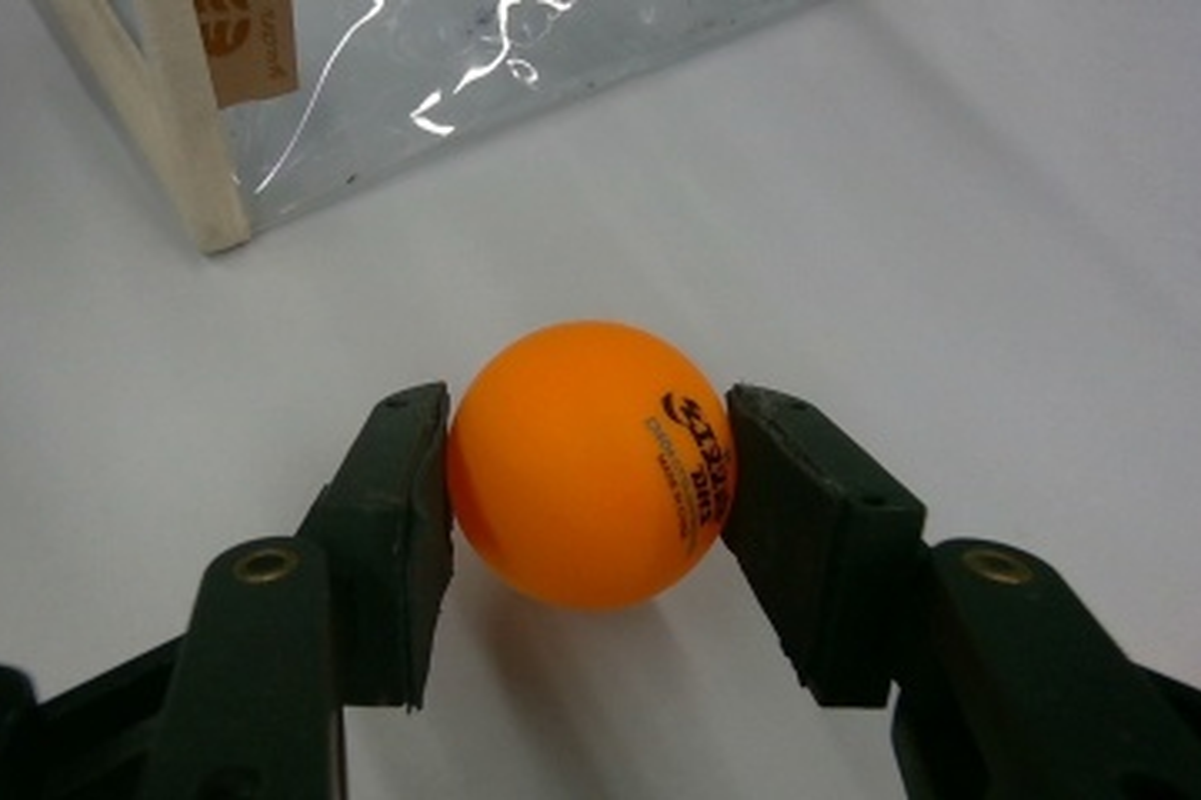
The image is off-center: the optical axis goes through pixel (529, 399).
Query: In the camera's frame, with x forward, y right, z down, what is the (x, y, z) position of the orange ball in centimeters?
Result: 7.2, 0.6, 0.6
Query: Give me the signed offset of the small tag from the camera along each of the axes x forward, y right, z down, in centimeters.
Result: 13.1, -4.9, -6.6
